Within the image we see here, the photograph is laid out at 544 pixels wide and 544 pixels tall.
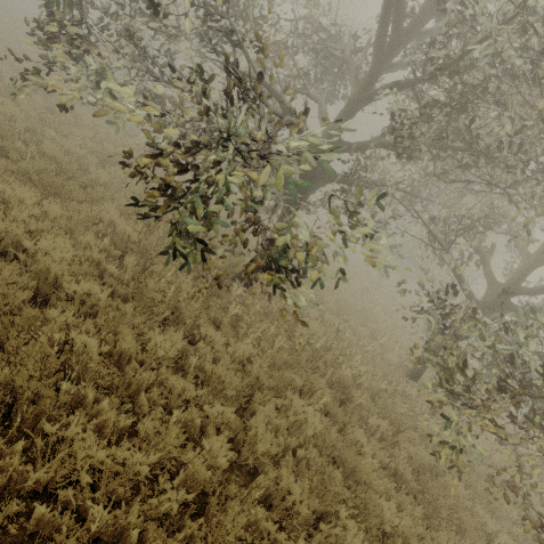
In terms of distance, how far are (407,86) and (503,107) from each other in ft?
6.62

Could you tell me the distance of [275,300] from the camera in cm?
905

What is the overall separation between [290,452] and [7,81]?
1469 cm

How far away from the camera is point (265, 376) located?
604 centimetres

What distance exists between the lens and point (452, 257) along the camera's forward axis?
925 cm

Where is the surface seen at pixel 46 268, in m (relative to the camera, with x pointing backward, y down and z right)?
(-5.18, -0.05, -3.19)

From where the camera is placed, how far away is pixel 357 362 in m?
9.58

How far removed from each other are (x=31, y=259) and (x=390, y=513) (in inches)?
255

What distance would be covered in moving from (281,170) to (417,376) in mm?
9332

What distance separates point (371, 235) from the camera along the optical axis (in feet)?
15.6

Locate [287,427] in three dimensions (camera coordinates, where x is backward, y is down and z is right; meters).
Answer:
(-6.21, 2.62, 0.27)

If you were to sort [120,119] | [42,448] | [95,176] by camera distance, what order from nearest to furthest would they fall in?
[42,448] < [120,119] < [95,176]

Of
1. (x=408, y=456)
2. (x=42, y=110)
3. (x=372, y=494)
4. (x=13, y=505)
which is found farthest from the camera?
(x=42, y=110)

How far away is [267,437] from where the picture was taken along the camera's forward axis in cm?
491

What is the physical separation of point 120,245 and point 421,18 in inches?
315

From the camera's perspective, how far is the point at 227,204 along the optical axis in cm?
423

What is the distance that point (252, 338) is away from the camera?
7.44 m

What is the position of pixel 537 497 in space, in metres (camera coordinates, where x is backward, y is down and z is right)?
(-9.65, 5.93, 6.99)

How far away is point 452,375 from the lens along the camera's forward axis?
239 inches

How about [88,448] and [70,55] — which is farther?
[70,55]

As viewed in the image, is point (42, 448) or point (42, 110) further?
point (42, 110)

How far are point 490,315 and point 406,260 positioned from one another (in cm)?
1351

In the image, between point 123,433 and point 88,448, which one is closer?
point 88,448
